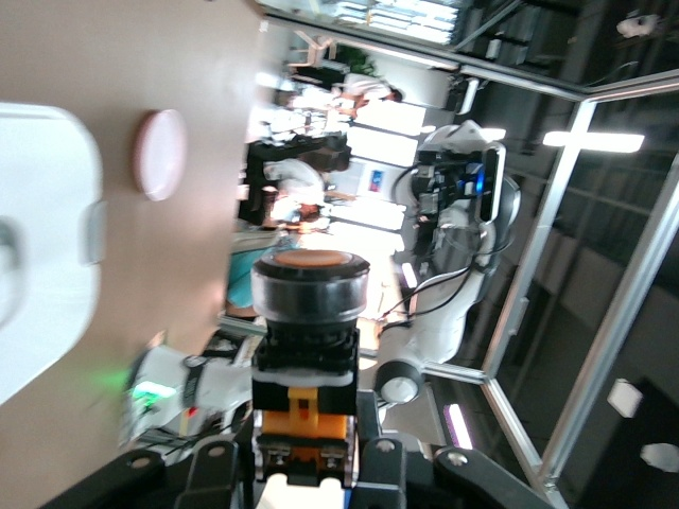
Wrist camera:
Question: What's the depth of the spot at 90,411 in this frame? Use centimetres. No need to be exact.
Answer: 77 cm

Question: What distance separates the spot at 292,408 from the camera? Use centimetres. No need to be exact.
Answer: 12 cm

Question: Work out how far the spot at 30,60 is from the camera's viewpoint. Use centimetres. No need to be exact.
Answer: 47 cm

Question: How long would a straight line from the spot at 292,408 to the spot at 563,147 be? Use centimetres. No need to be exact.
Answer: 156 cm

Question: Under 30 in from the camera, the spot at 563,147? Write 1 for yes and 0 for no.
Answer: 0

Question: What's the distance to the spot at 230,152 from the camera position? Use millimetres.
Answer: 1315 mm

